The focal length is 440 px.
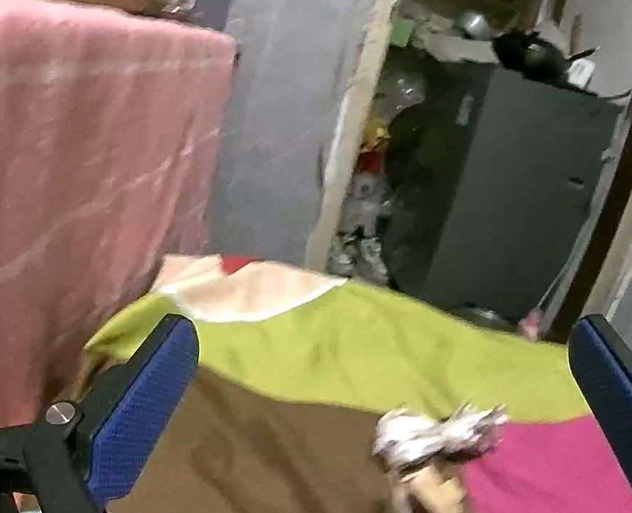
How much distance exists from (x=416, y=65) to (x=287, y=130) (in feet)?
4.106

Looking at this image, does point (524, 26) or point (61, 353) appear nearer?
point (61, 353)

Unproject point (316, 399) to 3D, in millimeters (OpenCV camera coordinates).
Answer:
(-2, 111, 330)

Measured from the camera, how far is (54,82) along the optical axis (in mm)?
205

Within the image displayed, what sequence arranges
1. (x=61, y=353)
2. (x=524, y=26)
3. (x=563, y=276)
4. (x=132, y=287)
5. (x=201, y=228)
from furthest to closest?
(x=524, y=26) > (x=563, y=276) > (x=201, y=228) > (x=132, y=287) > (x=61, y=353)

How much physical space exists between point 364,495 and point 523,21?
2.134 metres

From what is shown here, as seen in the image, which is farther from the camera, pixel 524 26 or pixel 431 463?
pixel 524 26

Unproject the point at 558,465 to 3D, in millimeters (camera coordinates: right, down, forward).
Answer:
(180, 172, 281)

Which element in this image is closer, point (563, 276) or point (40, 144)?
point (40, 144)

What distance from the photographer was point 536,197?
1174 mm

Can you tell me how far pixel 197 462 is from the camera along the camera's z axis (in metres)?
0.238

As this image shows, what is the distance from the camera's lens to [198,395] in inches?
11.48

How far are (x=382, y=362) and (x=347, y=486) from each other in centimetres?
14.6

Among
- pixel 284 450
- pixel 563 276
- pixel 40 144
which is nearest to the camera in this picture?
pixel 40 144

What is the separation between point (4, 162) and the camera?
0.181m

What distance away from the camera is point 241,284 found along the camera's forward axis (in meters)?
0.406

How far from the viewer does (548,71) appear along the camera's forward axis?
47.02 inches

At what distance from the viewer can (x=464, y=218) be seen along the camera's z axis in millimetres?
1196

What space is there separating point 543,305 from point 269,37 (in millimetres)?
1128

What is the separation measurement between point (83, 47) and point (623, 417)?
0.990 feet

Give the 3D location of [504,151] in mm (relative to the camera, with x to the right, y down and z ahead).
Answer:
(518, -284, 1113)

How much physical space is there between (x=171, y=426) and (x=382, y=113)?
1663mm

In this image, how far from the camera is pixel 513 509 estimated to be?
24.3 cm
